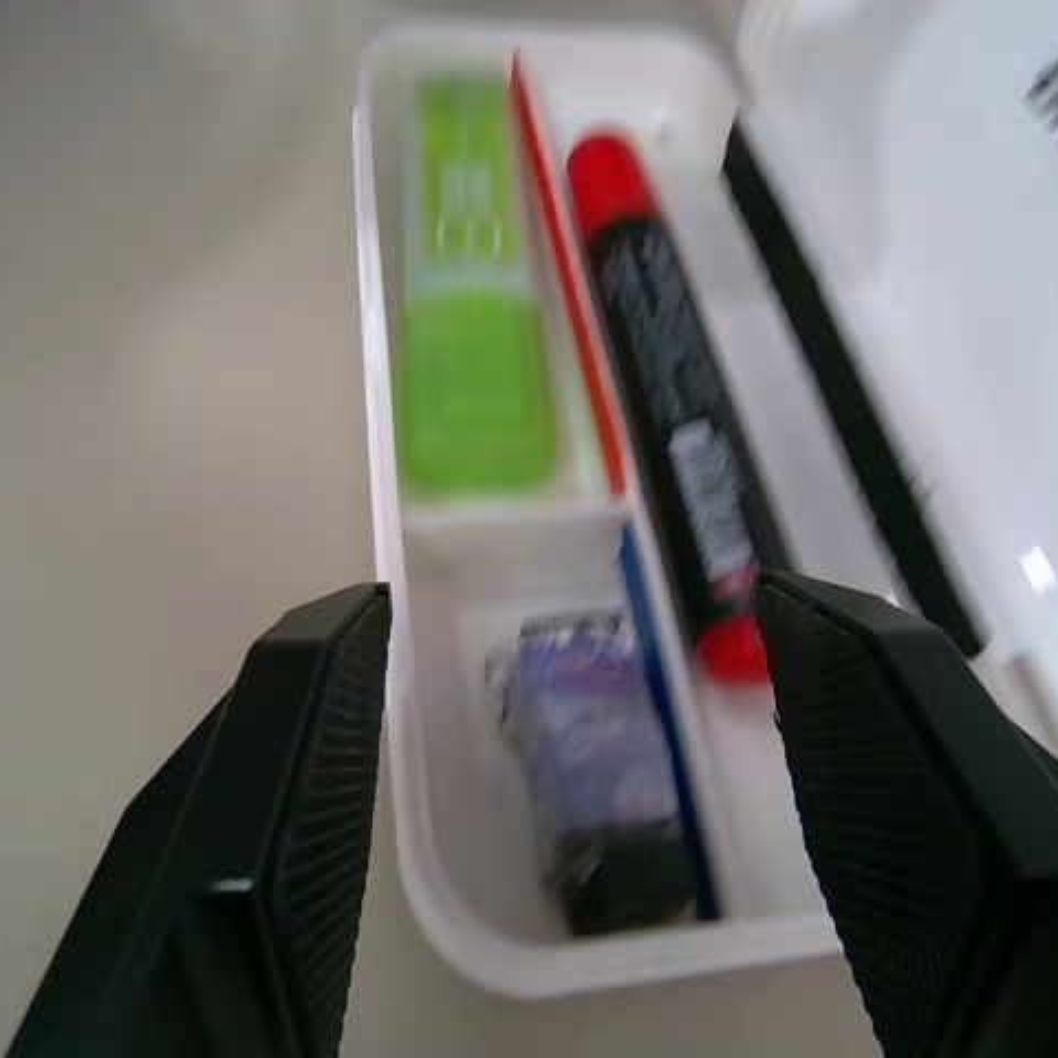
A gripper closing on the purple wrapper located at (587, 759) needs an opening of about 2.3cm.
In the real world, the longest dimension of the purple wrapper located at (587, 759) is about 5.0cm.
